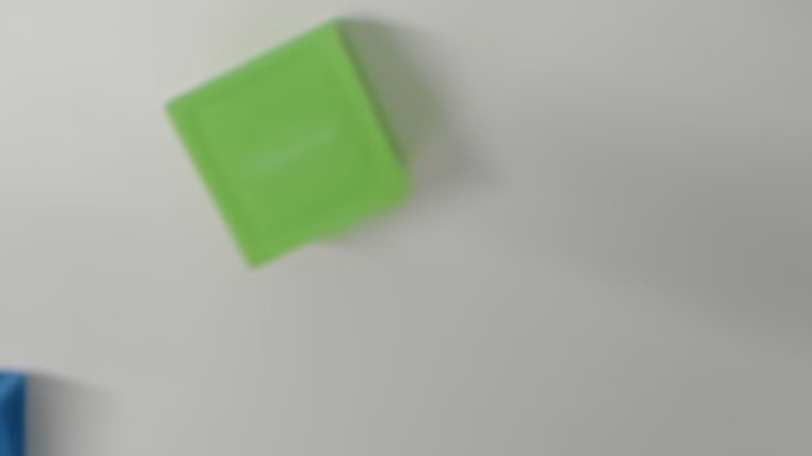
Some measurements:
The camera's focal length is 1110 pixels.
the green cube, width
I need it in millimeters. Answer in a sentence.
The real width of the green cube is roughly 53 millimetres.
